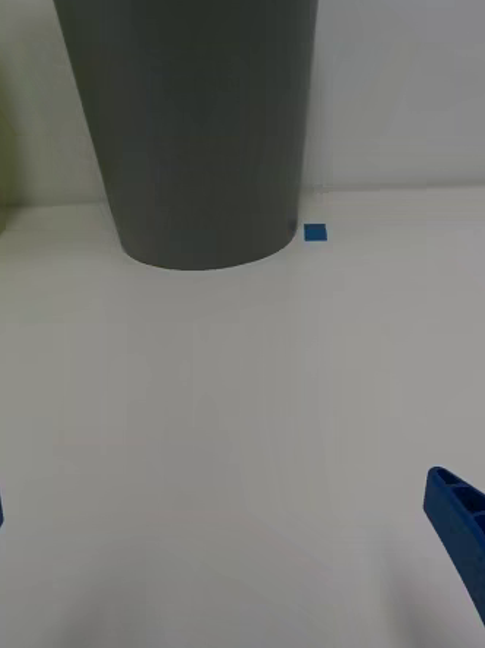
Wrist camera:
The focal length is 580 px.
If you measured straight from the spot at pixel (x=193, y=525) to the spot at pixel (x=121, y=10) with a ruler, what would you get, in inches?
about 11.4 in
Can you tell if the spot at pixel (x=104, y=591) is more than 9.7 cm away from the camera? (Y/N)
Y
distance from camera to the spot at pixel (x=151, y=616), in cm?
about 20.6 cm
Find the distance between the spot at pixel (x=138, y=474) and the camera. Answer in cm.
about 26.6 cm
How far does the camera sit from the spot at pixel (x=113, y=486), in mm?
about 260 mm
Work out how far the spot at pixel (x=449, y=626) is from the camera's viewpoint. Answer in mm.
about 201 mm
